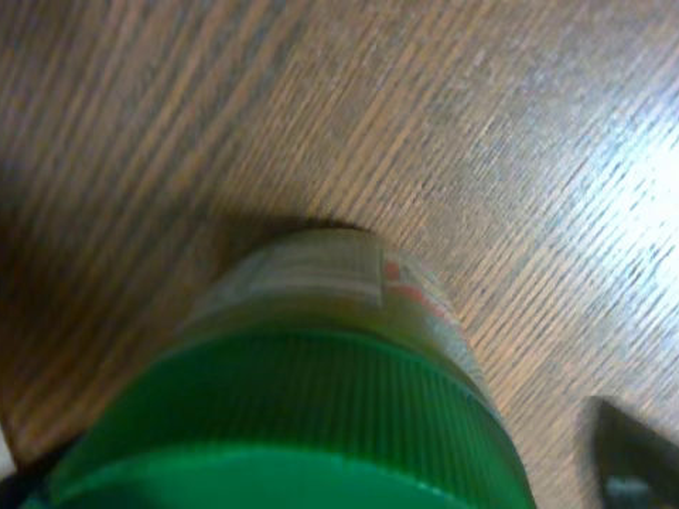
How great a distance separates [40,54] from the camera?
11.1cm

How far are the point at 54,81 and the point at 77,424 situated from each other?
0.316 feet

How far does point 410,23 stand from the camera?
0.103m

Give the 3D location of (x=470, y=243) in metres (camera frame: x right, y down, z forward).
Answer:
(0.034, -0.003, 0.117)

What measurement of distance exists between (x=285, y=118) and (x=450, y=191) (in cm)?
4.4

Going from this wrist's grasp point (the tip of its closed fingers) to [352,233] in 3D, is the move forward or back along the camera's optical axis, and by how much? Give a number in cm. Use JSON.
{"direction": "forward", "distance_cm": 1.9}

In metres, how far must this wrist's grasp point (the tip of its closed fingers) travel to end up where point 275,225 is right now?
0.054

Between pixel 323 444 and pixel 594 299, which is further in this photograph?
pixel 594 299

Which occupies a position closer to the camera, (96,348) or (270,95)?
(270,95)

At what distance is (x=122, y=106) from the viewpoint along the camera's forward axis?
0.372 ft

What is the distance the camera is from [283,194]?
0.117 meters

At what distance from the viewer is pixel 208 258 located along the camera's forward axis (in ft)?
0.403

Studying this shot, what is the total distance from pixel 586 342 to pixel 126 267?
126 millimetres

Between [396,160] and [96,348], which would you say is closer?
[396,160]

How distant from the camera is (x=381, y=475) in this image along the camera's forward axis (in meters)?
0.039

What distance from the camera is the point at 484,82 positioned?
0.105 m

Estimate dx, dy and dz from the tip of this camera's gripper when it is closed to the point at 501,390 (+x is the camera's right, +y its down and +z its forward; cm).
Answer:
(4.0, 0.5, 3.4)

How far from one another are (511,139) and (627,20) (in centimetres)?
3.6

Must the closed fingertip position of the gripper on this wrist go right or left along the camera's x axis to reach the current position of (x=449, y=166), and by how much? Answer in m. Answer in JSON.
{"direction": "right", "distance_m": 0.020}

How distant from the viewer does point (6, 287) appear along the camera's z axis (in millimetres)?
129

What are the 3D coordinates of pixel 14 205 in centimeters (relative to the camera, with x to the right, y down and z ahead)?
(-8.3, -1.2, 12.2)

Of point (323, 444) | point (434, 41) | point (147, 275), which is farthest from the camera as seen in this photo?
point (147, 275)

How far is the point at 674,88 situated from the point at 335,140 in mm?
81

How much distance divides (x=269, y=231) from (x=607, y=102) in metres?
0.088

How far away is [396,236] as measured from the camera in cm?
11.8

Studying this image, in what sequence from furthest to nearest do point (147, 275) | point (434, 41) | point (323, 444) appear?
point (147, 275)
point (434, 41)
point (323, 444)

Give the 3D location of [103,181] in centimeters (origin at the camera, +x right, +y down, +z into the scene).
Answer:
(-5.9, -1.8, 11.9)
